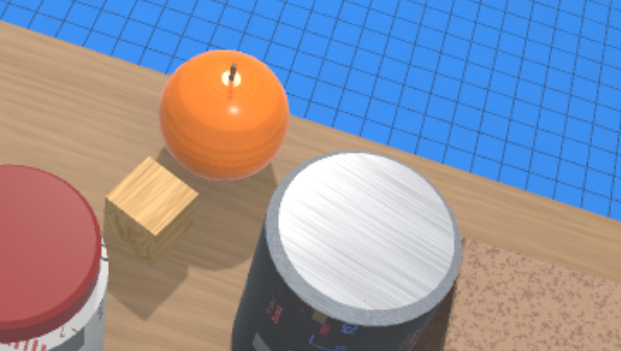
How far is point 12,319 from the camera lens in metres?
0.354

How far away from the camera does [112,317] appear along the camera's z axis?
48.0 centimetres

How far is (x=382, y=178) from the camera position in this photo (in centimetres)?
41.3

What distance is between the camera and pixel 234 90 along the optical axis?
0.489m

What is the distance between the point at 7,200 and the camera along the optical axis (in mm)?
377

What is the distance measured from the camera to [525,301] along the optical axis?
1.348 ft
